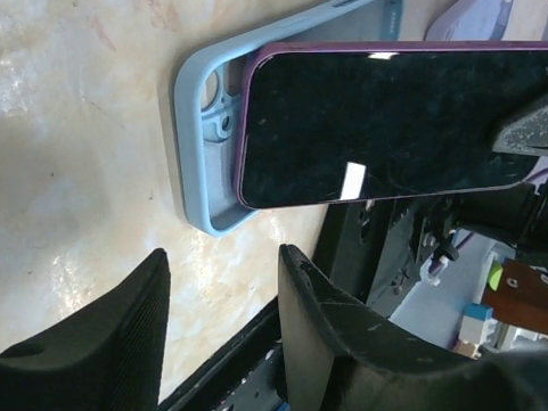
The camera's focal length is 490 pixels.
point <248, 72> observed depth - 17.5 cm
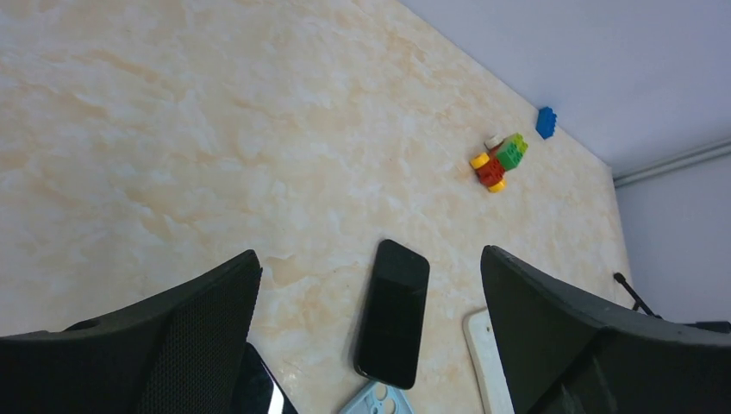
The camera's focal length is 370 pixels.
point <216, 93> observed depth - 35.3 cm
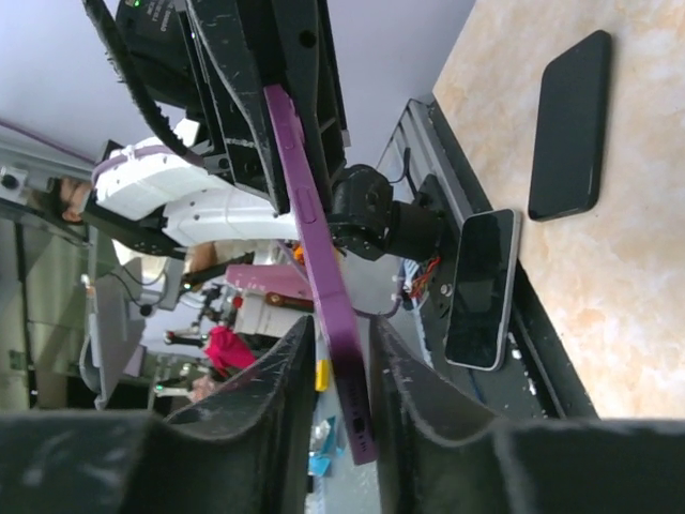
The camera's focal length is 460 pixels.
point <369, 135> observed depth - 80.2 cm
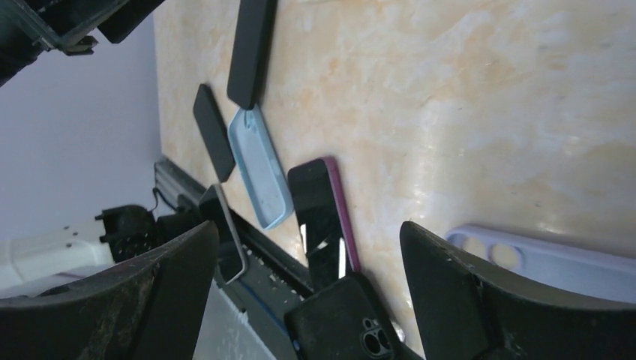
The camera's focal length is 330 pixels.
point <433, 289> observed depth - 10.7 cm
